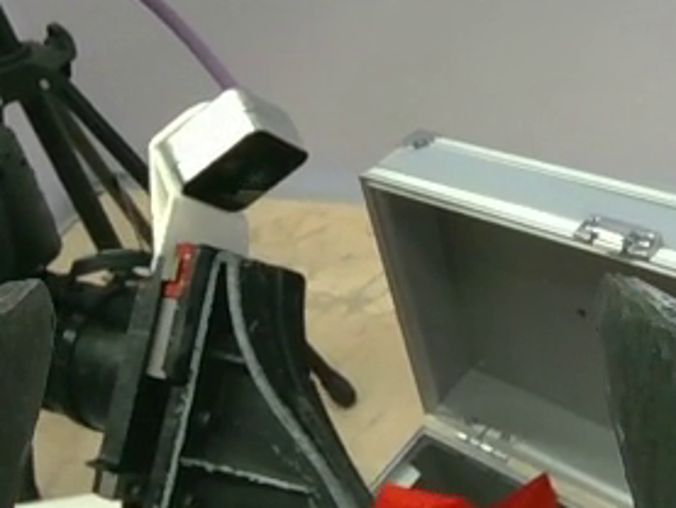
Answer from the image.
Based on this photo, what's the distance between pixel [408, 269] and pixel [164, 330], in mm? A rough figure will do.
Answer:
150 mm
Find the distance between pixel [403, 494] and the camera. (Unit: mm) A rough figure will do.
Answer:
334 mm
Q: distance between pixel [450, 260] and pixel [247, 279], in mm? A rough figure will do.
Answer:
152 mm
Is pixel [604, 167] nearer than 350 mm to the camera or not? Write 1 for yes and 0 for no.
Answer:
0
